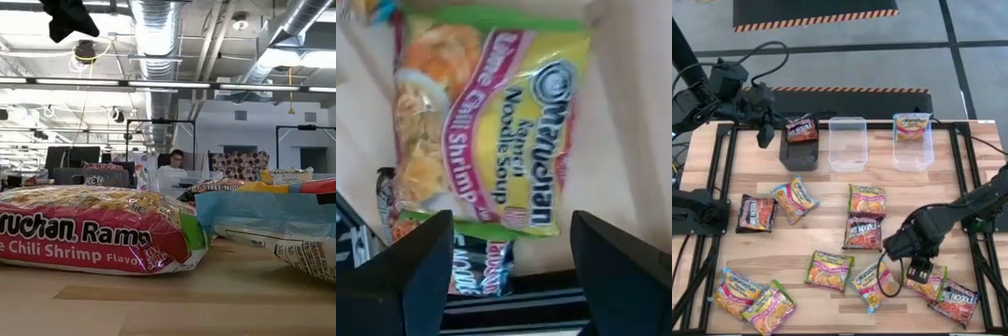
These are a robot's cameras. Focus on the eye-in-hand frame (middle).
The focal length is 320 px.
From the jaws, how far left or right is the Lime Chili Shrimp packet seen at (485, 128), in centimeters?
Approximately 1.1 centimeters to the left.
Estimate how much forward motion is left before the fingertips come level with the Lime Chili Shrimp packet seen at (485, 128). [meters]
Close to 0.071 meters.
